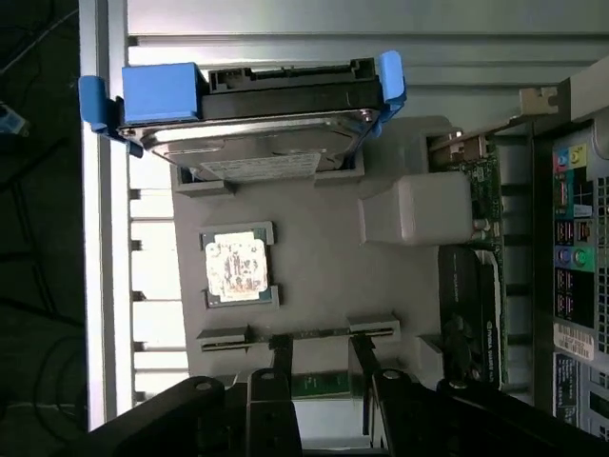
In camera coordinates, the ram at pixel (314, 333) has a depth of 27.6 cm.
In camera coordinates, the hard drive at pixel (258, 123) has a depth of 13.9 cm.
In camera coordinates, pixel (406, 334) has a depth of 28.4 cm.
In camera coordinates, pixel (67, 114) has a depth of 109.6 cm.
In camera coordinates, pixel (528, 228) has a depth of 29.3 cm.
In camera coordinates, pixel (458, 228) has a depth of 14.7 cm.
